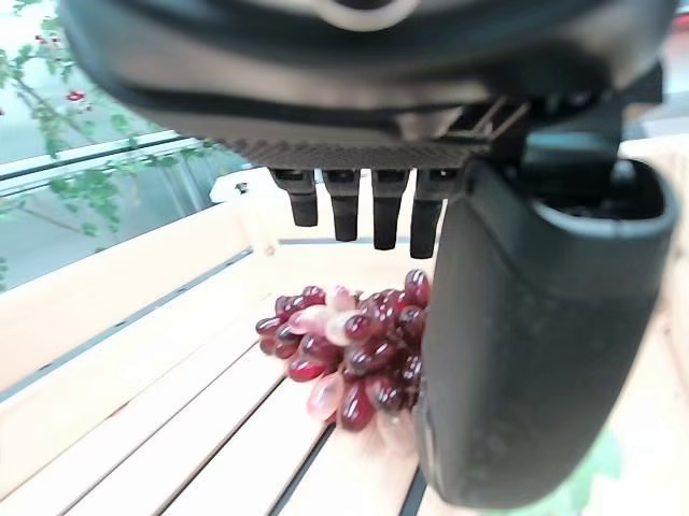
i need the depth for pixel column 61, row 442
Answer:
The depth is 0.226 meters.
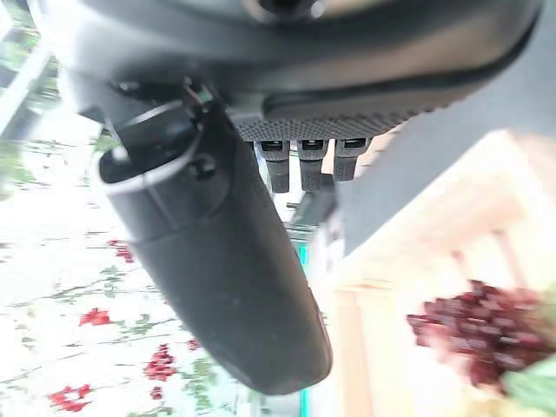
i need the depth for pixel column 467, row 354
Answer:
The depth is 0.283 meters.
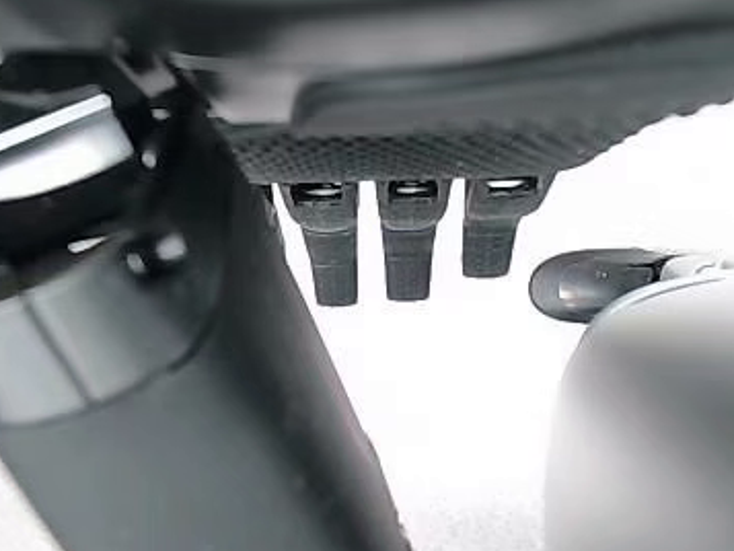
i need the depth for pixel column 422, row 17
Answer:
The depth is 0.052 meters.
